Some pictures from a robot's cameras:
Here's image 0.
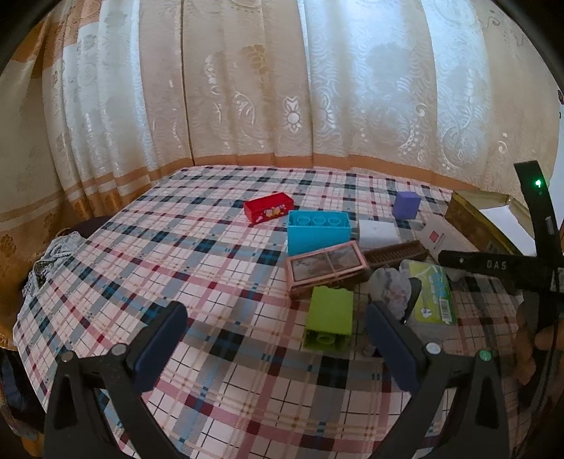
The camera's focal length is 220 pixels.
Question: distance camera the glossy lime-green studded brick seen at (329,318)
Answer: approximately 5.4 inches

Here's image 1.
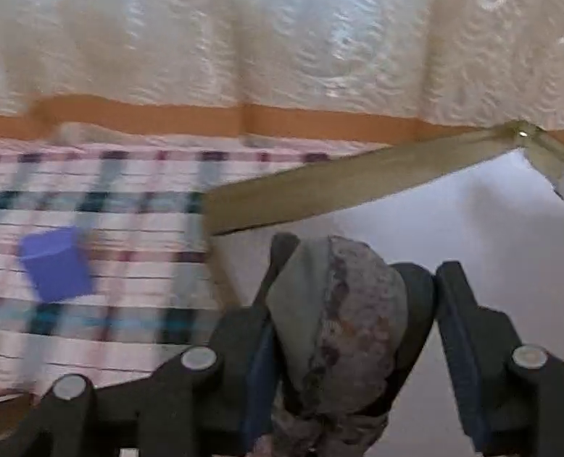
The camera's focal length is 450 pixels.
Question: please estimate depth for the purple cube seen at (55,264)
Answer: approximately 9.0 inches

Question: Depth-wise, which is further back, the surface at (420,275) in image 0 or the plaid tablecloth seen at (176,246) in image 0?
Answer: the plaid tablecloth seen at (176,246) in image 0

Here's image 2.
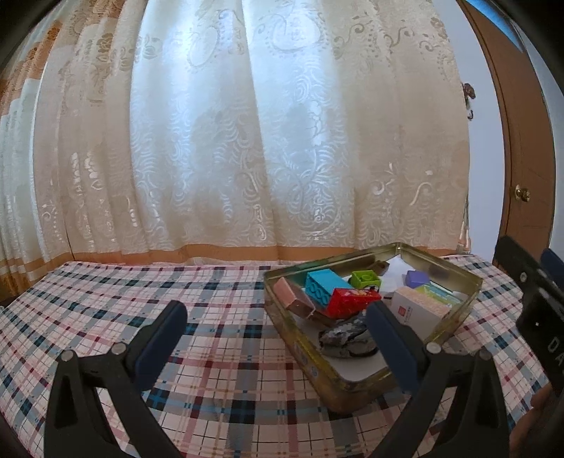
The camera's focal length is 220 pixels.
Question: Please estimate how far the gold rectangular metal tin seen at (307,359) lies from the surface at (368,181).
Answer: approximately 12.9 inches

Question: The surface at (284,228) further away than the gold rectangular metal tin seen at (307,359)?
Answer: yep

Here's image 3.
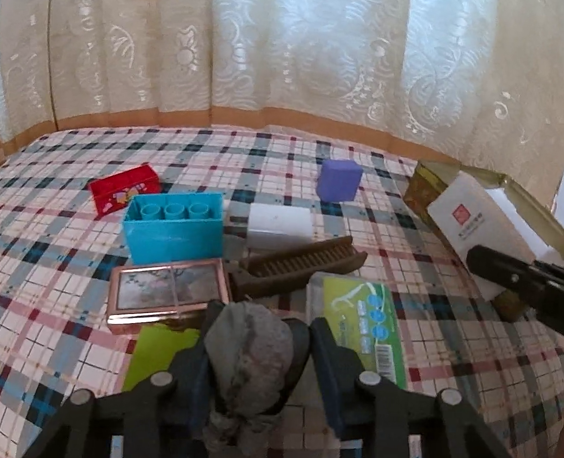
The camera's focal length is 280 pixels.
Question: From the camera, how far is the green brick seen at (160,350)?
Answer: approximately 4.1 inches

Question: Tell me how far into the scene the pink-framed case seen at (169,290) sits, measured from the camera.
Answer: approximately 5.7 inches

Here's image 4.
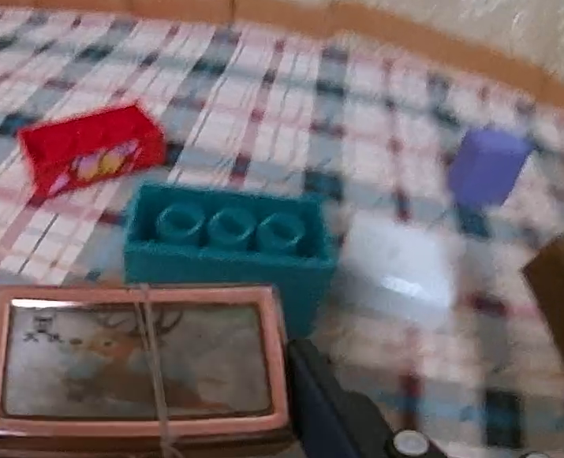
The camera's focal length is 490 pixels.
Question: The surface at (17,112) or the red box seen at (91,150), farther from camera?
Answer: the surface at (17,112)

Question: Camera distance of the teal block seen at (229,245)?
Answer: approximately 5.7 inches

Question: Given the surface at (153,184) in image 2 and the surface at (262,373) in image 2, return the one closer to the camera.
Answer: the surface at (262,373) in image 2

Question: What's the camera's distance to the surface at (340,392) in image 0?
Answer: approximately 4.6 inches

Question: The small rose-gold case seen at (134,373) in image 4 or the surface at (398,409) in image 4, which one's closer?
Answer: the small rose-gold case seen at (134,373) in image 4

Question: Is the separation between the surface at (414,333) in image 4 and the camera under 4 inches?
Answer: nope

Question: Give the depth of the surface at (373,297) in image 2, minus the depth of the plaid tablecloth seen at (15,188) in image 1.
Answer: -3.6 inches

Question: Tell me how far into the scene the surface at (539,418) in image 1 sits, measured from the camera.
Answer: approximately 2.3 inches

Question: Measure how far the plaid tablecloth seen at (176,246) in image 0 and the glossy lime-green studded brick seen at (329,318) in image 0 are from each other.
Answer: approximately 8.2 inches

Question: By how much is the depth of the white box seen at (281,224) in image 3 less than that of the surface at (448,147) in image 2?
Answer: 4.3 inches

